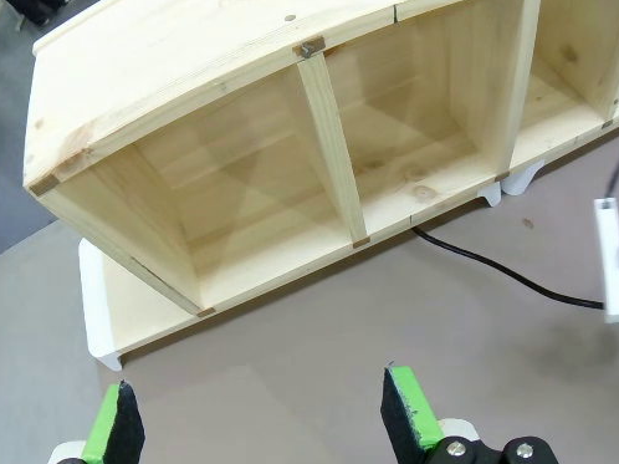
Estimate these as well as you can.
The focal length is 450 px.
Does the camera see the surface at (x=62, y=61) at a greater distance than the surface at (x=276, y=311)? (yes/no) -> no
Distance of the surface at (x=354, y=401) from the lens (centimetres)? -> 47.3
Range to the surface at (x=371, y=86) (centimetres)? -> 55.6
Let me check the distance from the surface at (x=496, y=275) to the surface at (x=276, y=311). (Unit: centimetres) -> 26.9
